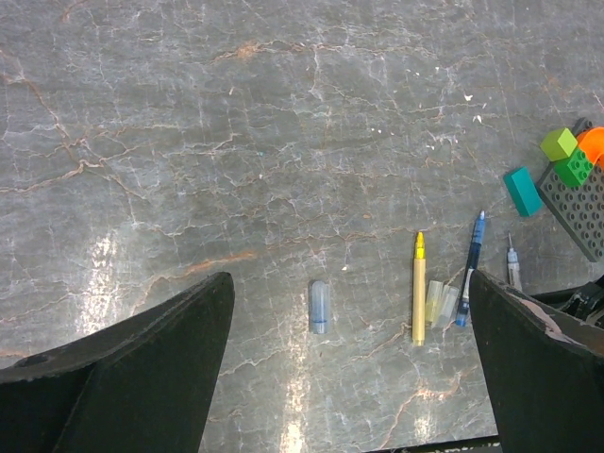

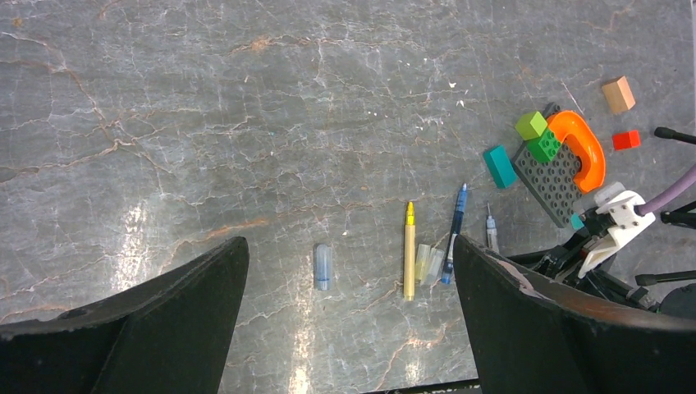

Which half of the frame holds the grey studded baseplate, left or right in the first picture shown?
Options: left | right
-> right
